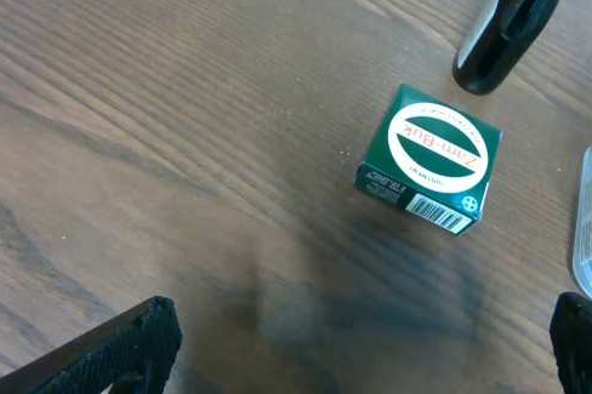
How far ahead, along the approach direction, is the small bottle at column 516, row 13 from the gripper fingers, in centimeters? Around 16.3cm.
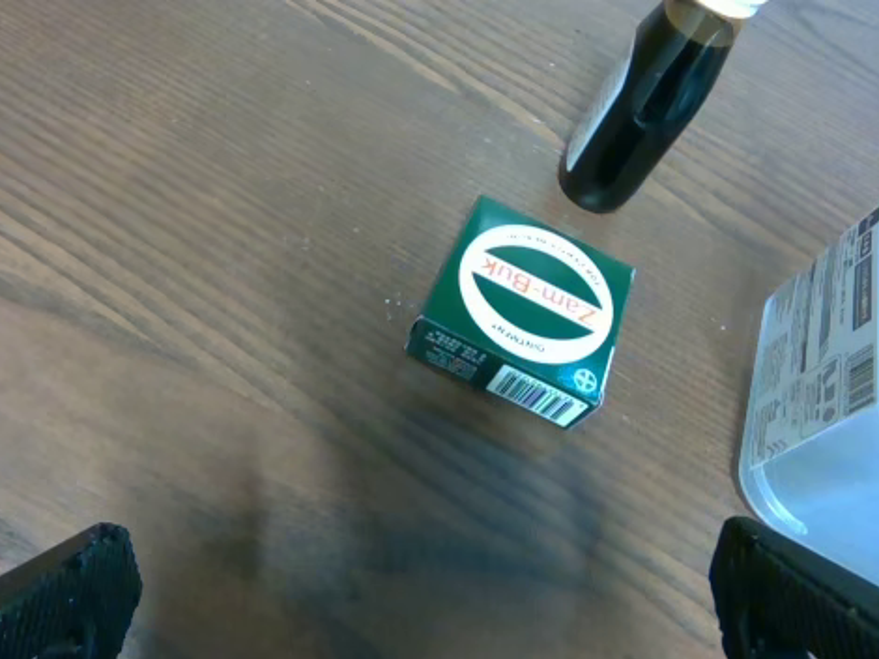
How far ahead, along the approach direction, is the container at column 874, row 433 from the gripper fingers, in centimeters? Around 5.9cm.
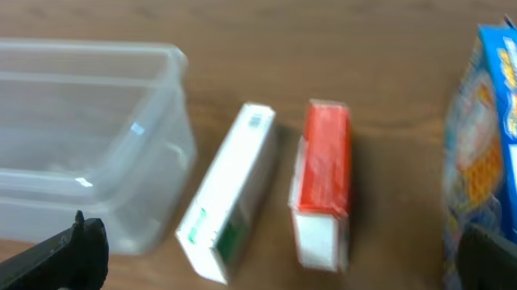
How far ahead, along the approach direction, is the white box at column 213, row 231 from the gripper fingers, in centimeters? Around 8.8cm.
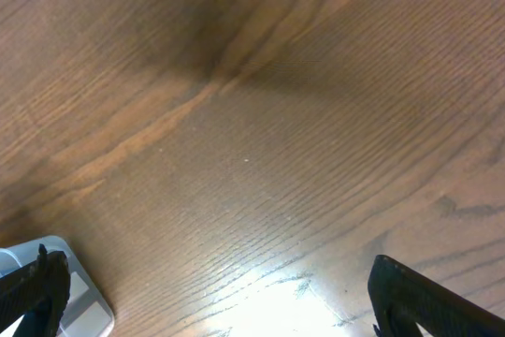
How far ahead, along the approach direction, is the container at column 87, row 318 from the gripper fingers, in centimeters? Around 11.6cm.
